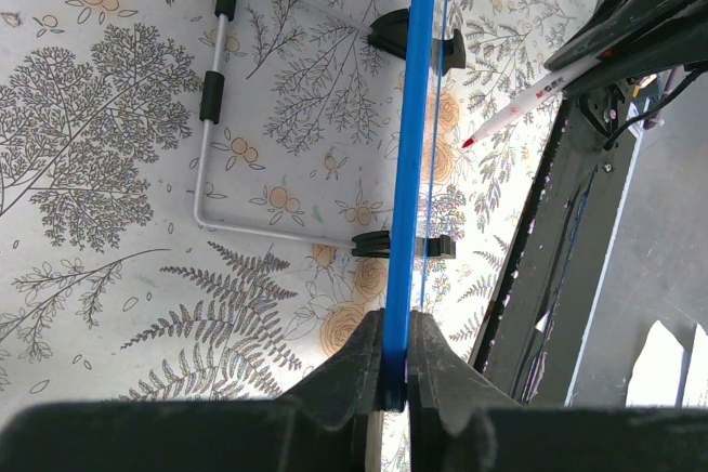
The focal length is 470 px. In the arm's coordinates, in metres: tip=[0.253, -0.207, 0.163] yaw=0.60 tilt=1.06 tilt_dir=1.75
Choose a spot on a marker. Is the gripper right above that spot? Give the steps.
Marker: pixel (548, 87)
Going straight down, the gripper lands at: (252, 307)
Offset right in the image ≈ 0.105 m
Offset up in the image ≈ 0.112 m
Image right, in the arm's axes = (cos(yaw), sin(yaw)) = (cos(0.60), sin(0.60)) = (0.825, 0.565)
Image up, in the arm's axes = (-sin(yaw), cos(yaw)) = (-0.565, 0.825)
Move = offset right * image right + offset up * image up = 0.105 * (0.825, 0.565) + 0.112 * (-0.565, 0.825) = (0.023, 0.152) m
Goal = tip + move = (0.253, -0.207) + (0.023, 0.152) = (0.276, -0.055) m
Distance to move = sqrt(0.023^2 + 0.152^2) = 0.154 m
Lined up (within 0.02 m)? 0.154 >= 0.02, so no
